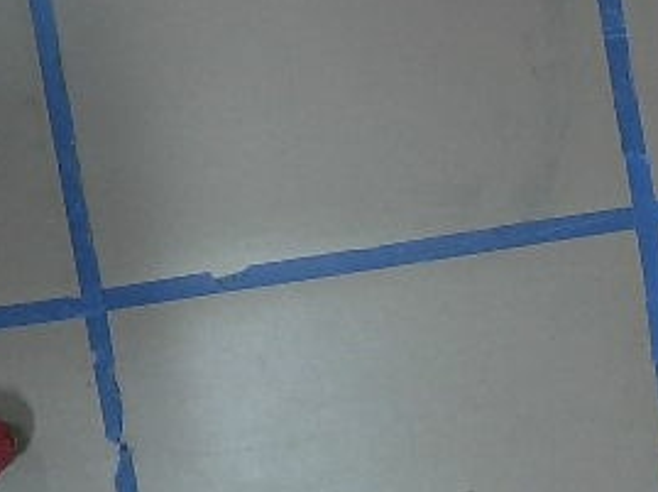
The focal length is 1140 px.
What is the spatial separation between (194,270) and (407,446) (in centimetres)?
12.0

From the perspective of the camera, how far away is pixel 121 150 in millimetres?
512

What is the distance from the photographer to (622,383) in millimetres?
475

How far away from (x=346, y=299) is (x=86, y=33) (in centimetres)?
16.1

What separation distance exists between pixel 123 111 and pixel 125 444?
0.482 feet

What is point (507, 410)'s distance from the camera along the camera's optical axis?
48.7 centimetres

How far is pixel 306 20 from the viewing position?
0.489m

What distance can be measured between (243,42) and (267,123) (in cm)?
3.6

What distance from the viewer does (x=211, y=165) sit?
50.4 centimetres

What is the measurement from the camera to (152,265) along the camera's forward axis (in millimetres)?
514

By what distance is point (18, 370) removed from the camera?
1.743ft

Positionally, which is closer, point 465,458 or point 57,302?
point 465,458

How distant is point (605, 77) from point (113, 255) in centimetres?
22.7

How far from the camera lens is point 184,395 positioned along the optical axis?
0.516m

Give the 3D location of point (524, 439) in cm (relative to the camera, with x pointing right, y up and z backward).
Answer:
(8.4, -8.4, -48.6)

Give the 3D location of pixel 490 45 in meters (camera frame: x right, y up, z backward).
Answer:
(0.068, 0.085, -0.474)

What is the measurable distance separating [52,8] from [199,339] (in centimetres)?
15.7

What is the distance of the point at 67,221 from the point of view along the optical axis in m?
0.520

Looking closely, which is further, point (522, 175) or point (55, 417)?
point (55, 417)

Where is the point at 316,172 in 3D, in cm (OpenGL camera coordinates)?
(-0.5, 3.2, -49.4)
